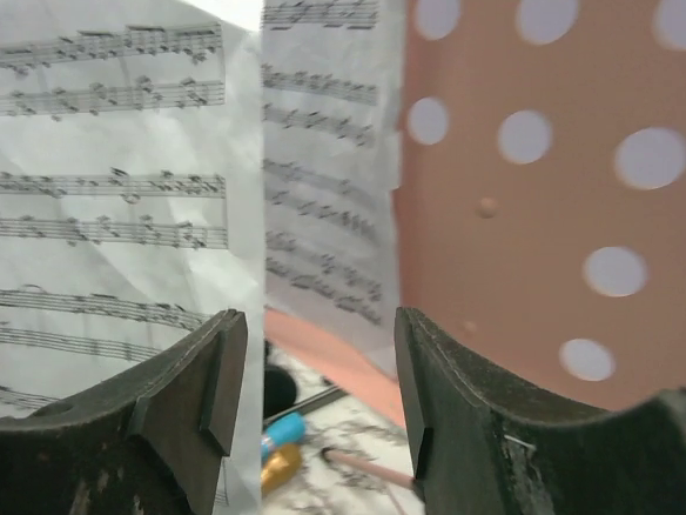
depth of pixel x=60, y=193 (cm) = 19
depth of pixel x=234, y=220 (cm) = 17
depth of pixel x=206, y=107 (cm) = 16
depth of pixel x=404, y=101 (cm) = 20
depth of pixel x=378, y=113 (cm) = 20
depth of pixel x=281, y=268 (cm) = 32
